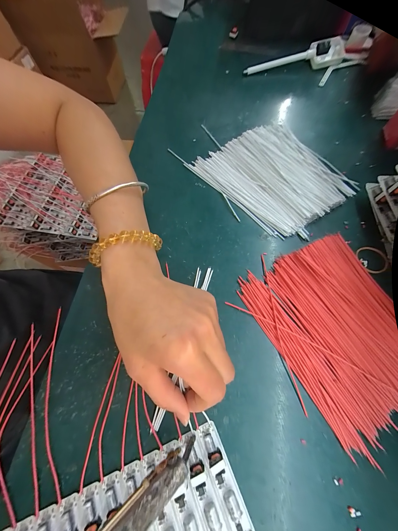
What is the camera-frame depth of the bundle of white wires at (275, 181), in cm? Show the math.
Edges: (168, 149), (359, 189)
Real size across the view ≈ 24.0 cm
Size in the image = √((359 - 168)² + (189 - 149)²) = 195 px
Focal length ≈ 210 px
Depth = focal length × real size / size in the image = 210 × 24.0 / 195 = 25.8 cm
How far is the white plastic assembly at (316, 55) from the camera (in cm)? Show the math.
Edges: (243, 75), (371, 25)
Real size across the view ≈ 21.5 cm
Size in the image = √((371 - 243)² + (75 - 25)²) = 137 px
Depth = focal length × real size / size in the image = 210 × 21.5 / 137 = 33.0 cm
